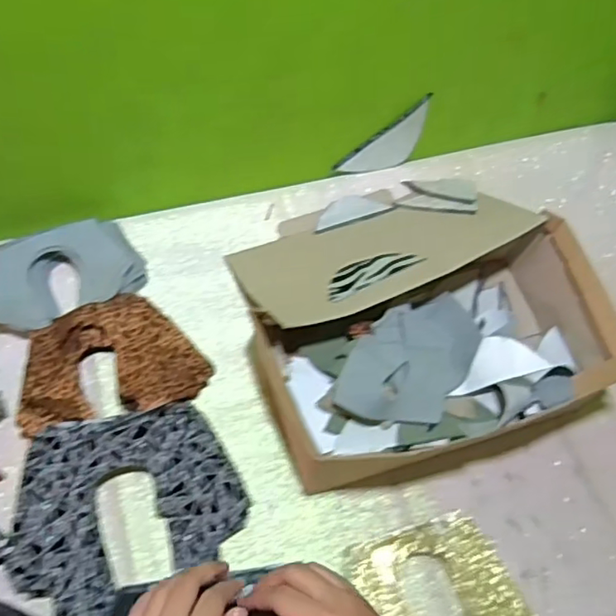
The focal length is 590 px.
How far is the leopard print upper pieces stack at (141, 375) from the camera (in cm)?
61.0
